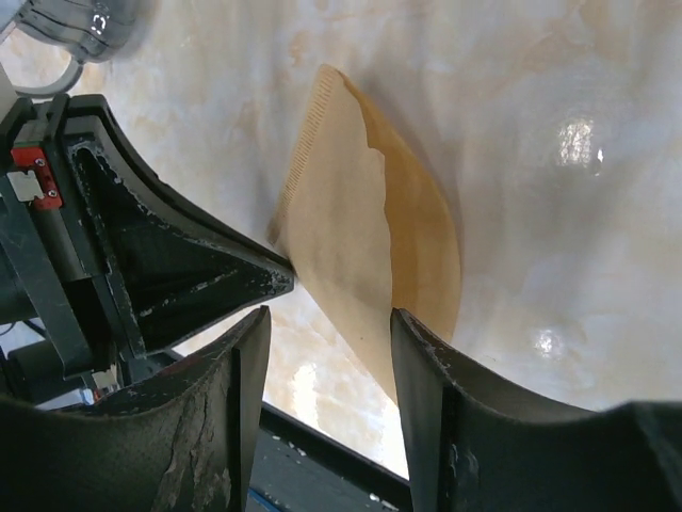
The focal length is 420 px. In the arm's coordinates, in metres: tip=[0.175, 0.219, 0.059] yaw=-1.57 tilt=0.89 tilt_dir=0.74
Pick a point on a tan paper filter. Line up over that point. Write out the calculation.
Tan paper filter: at (363, 226)
Where the gripper would land: (372, 297)
Offset right in the picture ≈ -0.004 m
Offset up in the picture ≈ 0.029 m
Picture right, in the arm's axes = (cos(yaw), sin(yaw)) = (cos(-1.57), sin(-1.57)) = (0.001, -1.000)
Picture up, in the arm's axes = (-sin(yaw), cos(yaw)) = (1.000, 0.001)
Move = offset right × picture right + offset up × picture up = -0.004 × (0.001, -1.000) + 0.029 × (1.000, 0.001) = (0.029, 0.004) m
Goal = tip + move = (0.175, 0.219) + (0.029, 0.004) = (0.204, 0.223) m
Distance to move = √(0.029² + 0.004²) = 0.029 m
Already lined up (within 0.02 m)? 0.029 ≥ 0.02, so no
